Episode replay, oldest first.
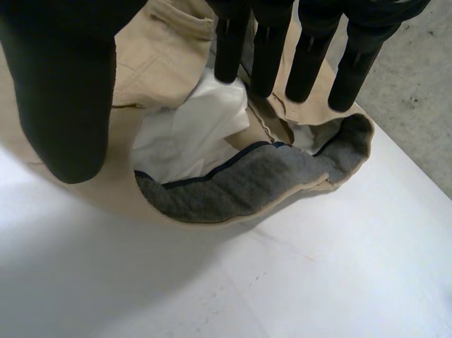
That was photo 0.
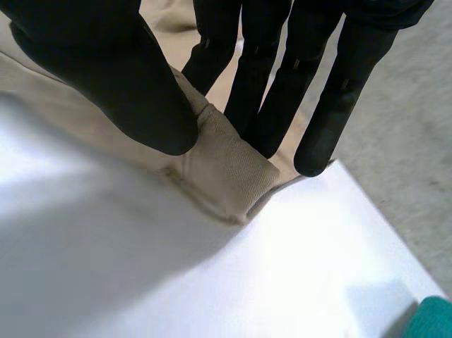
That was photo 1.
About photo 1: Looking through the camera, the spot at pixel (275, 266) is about 0.22m away.
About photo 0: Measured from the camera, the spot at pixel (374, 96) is 0.57m away.
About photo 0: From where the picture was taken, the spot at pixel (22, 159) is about 0.14m away.
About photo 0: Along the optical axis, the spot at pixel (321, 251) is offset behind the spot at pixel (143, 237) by 0.06m.
